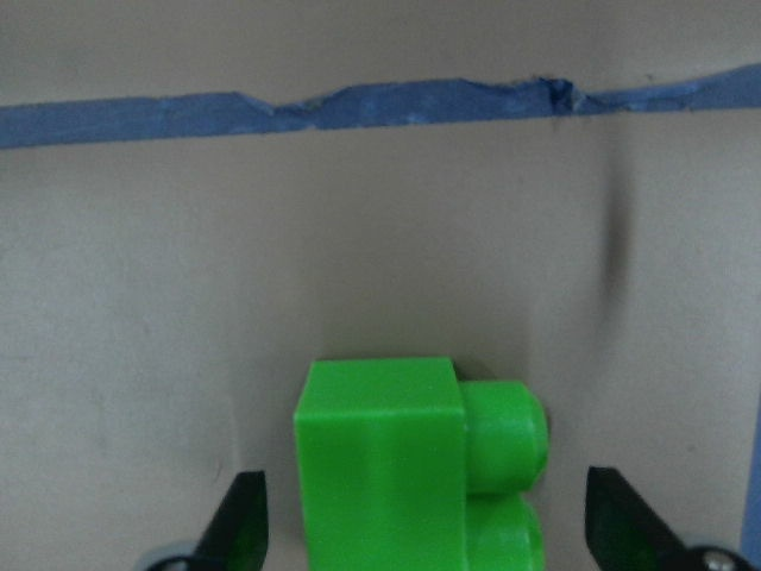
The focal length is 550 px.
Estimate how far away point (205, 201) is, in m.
0.141
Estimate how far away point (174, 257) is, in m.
0.145
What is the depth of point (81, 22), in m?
0.131
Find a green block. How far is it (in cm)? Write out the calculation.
Location: (406, 446)
Edges: (299, 464), (543, 464)
Size in the image = 543 - 299 = 244 px
True size ≈ 5.8 cm
Depth = focal length * true size / size in the image = 550 * 5.8 / 244 = 13.1 cm
